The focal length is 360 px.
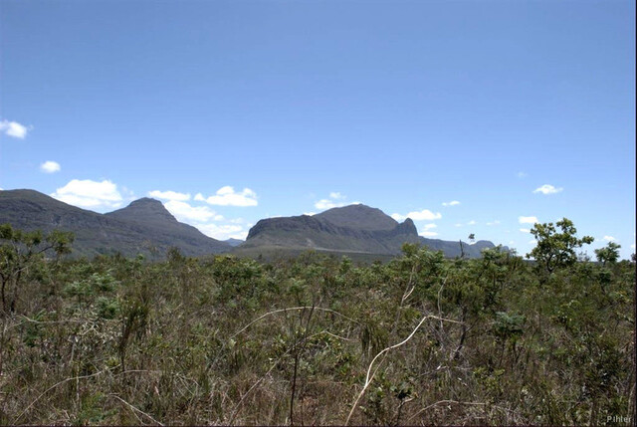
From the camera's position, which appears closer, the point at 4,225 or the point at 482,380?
the point at 482,380

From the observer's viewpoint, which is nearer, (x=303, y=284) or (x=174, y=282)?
(x=303, y=284)

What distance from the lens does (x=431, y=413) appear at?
10.8 feet

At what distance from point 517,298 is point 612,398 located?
3.18m

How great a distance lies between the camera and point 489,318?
17.5 ft

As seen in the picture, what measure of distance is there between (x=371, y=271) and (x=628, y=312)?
693 cm

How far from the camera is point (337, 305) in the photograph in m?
7.16

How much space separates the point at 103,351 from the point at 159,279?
6886mm

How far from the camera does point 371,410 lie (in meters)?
3.04

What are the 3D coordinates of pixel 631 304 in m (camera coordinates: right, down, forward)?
(5.61, 1.62, 6.51)

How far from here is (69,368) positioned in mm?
3797

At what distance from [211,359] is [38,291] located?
6.99 metres

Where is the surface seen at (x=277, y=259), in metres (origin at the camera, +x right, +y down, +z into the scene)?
(-1.97, 2.18, 17.28)

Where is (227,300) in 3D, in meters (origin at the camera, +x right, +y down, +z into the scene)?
(-1.96, 1.87, 7.83)

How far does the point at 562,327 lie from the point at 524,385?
1.91m

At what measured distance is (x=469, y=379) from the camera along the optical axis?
12.2ft

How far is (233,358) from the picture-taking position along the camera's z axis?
4262mm

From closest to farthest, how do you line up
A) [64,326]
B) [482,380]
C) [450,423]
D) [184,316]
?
[450,423] < [482,380] < [64,326] < [184,316]

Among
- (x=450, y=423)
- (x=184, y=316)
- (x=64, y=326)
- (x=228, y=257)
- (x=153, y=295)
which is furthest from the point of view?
(x=228, y=257)

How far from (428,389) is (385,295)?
5034 millimetres

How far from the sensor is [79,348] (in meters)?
4.18

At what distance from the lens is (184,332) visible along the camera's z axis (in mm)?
5359
